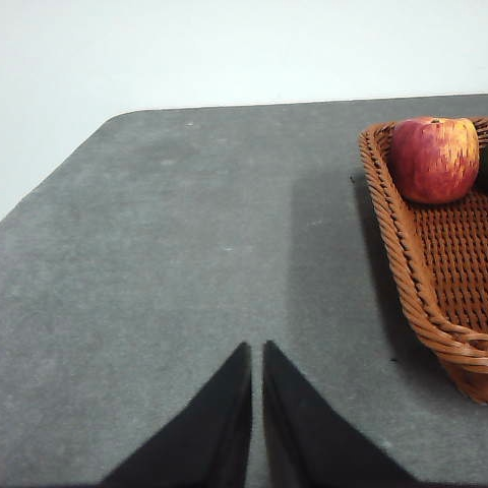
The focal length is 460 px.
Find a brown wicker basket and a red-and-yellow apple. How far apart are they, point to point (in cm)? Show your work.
Brown wicker basket: pixel (451, 251), depth ≈ 33.6 cm
Red-and-yellow apple: pixel (434, 149), depth ≈ 35.3 cm
Offset in the image plane ≈ 7.8 cm
Depth offset = 35.3 - 33.6 = 1.7 cm
Straight-line distance = sqrt(offset in the image plane^2 + depth offset^2) = sqrt(7.8^2 + 1.7^2) = 8.0 cm
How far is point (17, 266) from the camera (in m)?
0.38
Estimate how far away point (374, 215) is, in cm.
40.6
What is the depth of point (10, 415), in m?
0.26
